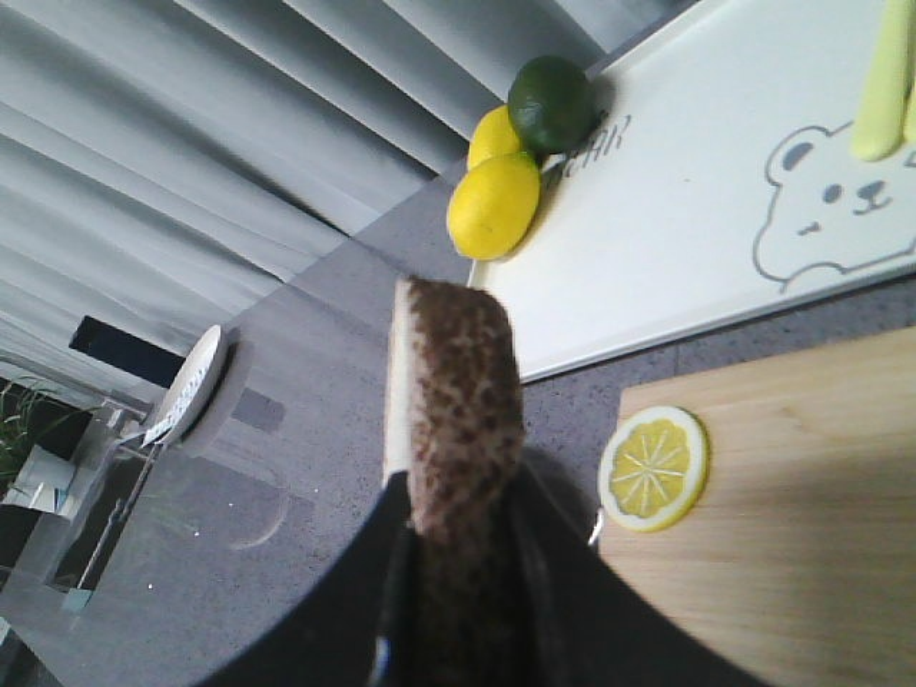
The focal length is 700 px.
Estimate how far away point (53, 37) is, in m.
0.800
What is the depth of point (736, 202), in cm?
38.4
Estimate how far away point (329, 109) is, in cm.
78.7
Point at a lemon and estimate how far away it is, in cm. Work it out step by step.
Position in the image: (656, 457)
Endpoints: (625, 525), (682, 411)
Apparent size = sqrt((682 - 625)**2 + (525 - 411)**2) = 127 px
Physical size ~ 5.7 cm
Depth = focal length * physical size / apparent size = 700 * 5.7 / 127 = 31.4 cm
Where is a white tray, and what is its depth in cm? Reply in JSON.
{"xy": [676, 229], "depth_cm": 41.3}
